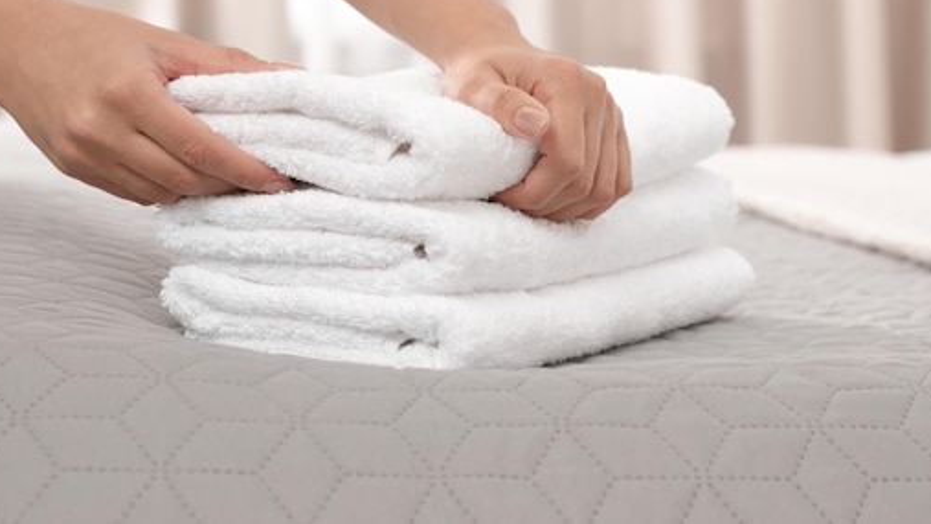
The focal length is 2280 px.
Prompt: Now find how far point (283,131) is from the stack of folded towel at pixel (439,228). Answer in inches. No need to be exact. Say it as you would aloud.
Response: four inches

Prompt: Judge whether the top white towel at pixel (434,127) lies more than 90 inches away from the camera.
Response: no

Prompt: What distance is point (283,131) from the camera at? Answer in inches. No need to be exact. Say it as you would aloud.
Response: forty-seven inches

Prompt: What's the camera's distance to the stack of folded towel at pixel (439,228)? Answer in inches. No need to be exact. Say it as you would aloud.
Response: forty-five inches

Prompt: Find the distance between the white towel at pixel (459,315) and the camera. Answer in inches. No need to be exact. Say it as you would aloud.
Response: forty-five inches

